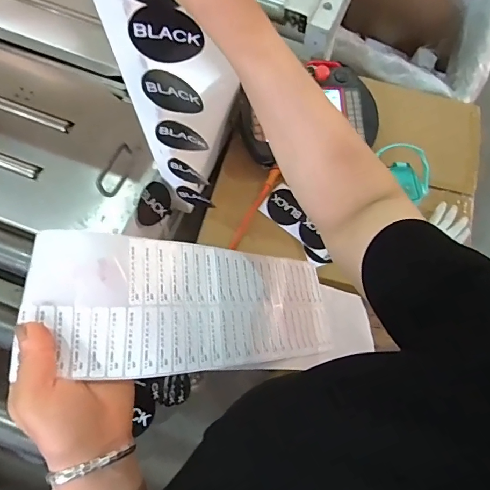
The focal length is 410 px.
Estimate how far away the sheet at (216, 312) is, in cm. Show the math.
Edges: (17, 312), (367, 315)
True span: about 34.2 cm
Apparent span = sqrt((367 - 17)^2 + (315 - 312)^2) = 350 px
Distance from the camera = focal length * true span / apparent span = 410 * 34.2 / 350 = 40.1 cm
